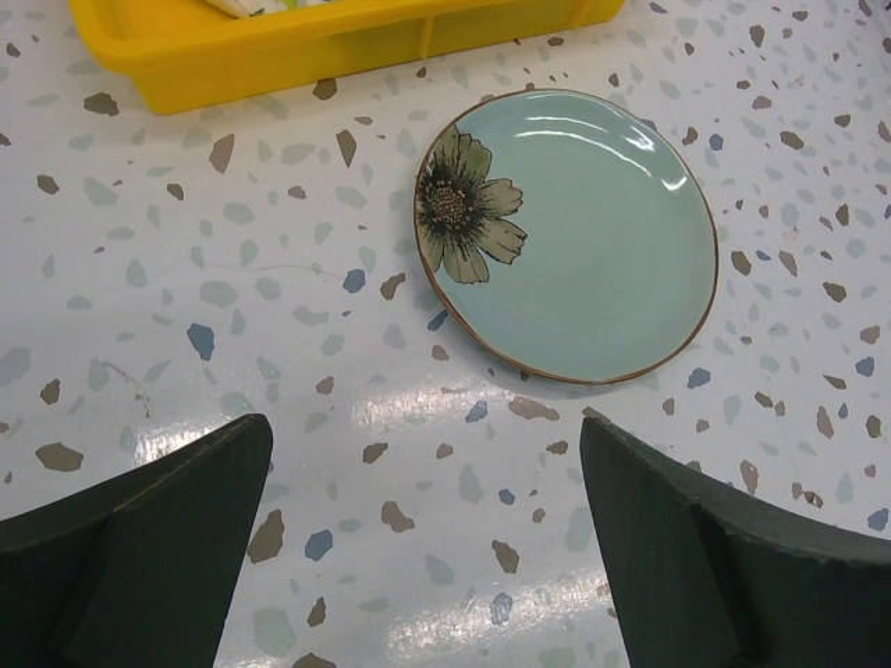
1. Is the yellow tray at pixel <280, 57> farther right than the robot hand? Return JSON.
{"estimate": false}
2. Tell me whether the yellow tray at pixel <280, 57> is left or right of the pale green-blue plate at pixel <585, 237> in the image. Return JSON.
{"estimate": "left"}
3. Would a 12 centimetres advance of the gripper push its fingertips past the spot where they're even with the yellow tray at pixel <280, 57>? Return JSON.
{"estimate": false}
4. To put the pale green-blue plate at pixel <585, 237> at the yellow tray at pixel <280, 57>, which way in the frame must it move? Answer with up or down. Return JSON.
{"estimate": "up"}
